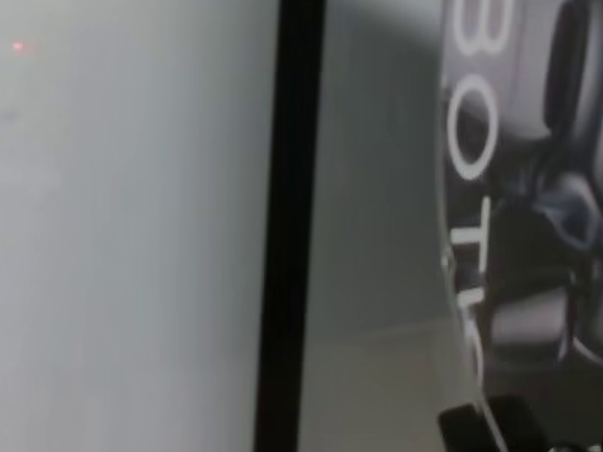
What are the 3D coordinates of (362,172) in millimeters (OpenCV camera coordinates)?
(16, -14, 231)

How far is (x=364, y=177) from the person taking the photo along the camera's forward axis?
232mm

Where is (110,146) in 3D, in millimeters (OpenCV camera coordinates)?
(-40, -17, 190)

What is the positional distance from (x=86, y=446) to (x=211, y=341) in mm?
37

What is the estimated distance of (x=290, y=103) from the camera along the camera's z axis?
0.21 meters

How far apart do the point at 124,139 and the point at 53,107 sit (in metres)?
0.02

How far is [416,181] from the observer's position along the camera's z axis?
9.64 inches

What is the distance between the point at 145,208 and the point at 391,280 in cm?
7.6

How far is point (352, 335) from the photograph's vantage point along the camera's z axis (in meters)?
0.23

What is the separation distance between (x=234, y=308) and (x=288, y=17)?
0.226ft

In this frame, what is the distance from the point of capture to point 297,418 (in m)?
0.23

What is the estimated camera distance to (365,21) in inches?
8.88

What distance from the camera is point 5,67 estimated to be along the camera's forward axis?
0.18 m

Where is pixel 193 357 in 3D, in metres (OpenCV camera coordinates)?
(-0.025, 0.031, 0.208)

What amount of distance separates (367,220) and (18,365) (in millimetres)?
95

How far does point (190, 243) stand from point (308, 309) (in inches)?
1.49

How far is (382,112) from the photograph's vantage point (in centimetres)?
23.3

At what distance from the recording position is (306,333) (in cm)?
22.5
